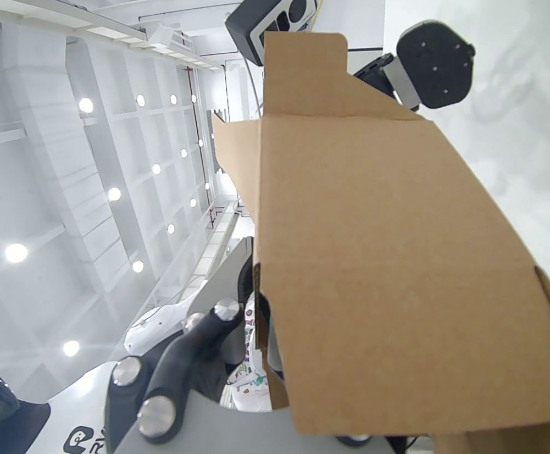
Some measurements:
> Let me know how far beyond point (503, 234) point (282, 58) sits along the viewing direction. Say it as you would aloud.
four centimetres
> Let me know how far beyond point (35, 349) point (184, 283) sits along the viewing direction. Say it as you would aloud.
two hundred eighty-four centimetres
> Could you estimate how much farther point (150, 288) is from the camera than point (9, 232)? Say it as you would aloud.
two hundred fourteen centimetres
